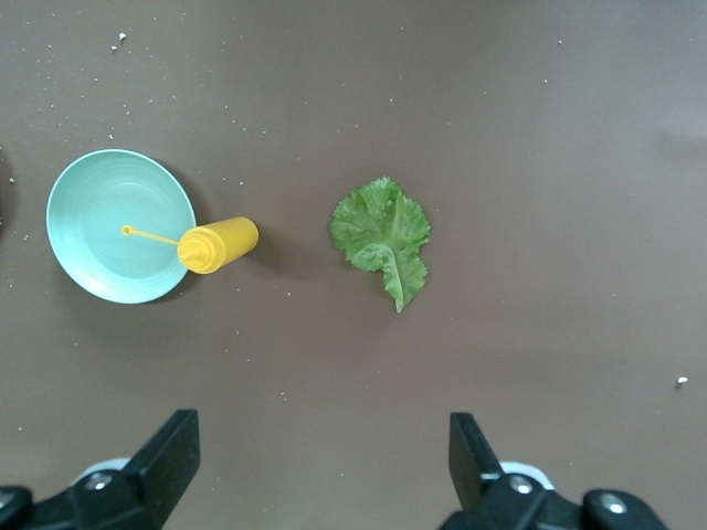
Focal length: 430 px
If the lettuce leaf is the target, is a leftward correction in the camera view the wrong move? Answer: yes
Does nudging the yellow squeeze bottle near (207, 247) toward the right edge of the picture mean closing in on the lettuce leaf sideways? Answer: yes
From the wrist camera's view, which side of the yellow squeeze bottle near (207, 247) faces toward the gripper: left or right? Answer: right
